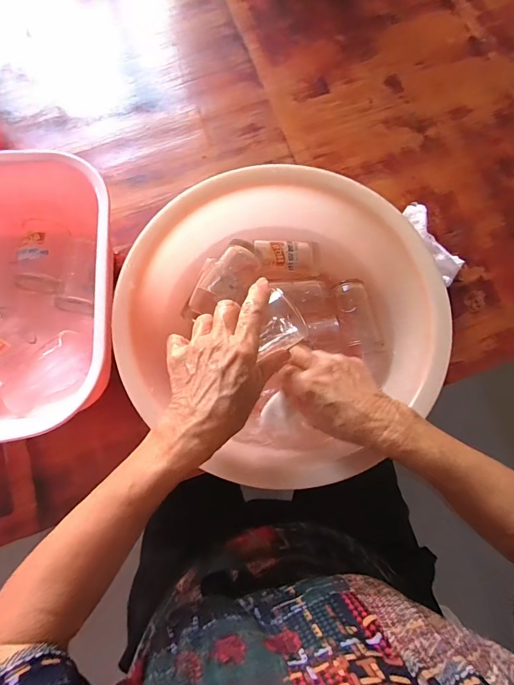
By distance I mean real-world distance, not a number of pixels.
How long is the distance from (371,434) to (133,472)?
0.19 m

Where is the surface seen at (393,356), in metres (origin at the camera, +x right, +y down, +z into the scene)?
(0.156, 0.016, 0.441)

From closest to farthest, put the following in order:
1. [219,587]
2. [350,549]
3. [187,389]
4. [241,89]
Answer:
[187,389] < [219,587] < [350,549] < [241,89]

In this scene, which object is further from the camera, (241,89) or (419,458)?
(241,89)

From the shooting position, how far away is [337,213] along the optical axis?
17.29 inches

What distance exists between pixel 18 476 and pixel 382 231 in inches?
19.34

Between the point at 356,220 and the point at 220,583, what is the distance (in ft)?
1.29

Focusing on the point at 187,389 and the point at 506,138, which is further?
the point at 506,138

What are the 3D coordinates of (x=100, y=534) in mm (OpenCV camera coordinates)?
(-107, 132, 265)

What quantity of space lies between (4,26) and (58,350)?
1.817ft

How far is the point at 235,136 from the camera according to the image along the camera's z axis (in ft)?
1.84

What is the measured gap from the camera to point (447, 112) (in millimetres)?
569

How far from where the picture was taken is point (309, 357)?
36.1 centimetres

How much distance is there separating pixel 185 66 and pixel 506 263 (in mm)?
542

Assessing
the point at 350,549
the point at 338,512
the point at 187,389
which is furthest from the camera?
the point at 338,512

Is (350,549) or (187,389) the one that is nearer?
(187,389)

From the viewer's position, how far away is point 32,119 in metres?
0.56

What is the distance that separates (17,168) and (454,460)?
543 mm

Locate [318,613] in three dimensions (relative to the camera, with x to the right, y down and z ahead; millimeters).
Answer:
(46, 202, 289)

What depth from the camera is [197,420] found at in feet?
0.93

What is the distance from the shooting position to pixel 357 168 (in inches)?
21.15

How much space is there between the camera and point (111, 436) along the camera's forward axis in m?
0.46

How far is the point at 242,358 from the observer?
0.30m
